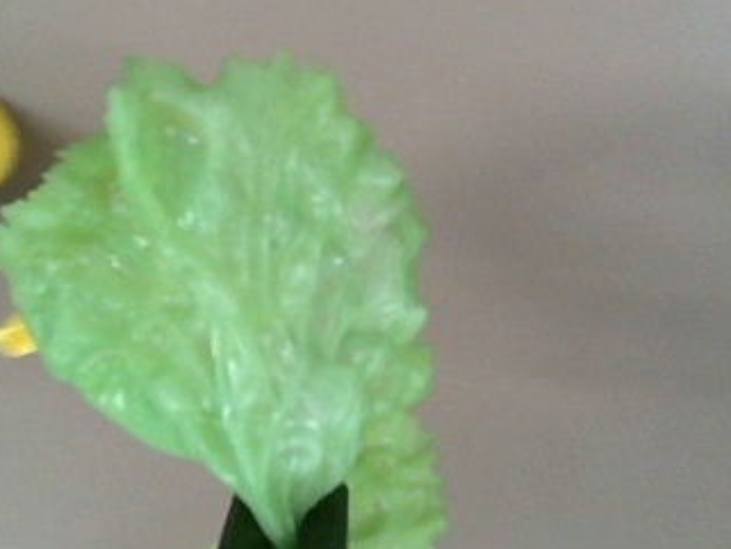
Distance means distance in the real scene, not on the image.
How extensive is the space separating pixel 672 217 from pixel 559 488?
137 millimetres

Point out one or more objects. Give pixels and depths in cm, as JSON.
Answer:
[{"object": "lettuce leaf", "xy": [224, 292], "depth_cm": 14.4}]

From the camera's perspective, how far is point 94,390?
0.498 feet

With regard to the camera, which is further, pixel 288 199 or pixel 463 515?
pixel 463 515

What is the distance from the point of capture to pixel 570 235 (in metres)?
0.361

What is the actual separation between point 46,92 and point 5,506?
0.673 feet

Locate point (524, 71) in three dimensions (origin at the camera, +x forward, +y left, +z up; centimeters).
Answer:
(33.5, -6.1, 7.8)

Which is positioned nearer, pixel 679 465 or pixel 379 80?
pixel 379 80

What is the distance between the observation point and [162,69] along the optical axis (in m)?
0.170

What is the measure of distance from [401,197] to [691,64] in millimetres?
206

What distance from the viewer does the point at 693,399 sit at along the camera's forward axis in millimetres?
390

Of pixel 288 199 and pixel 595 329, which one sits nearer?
pixel 288 199

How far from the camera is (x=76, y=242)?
157mm

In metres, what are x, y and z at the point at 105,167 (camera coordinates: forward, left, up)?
(0.163, 0.048, 0.020)

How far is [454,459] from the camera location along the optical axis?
1.329 feet

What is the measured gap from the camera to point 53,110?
34.7 cm

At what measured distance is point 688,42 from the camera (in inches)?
12.95

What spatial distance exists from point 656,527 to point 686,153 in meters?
0.180
